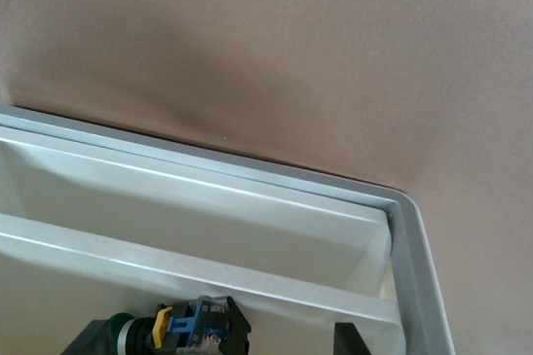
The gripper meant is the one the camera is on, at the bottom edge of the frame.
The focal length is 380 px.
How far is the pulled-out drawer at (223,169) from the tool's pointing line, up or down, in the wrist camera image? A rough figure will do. up 7 centimetres
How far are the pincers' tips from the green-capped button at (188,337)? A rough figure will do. 3 centimetres
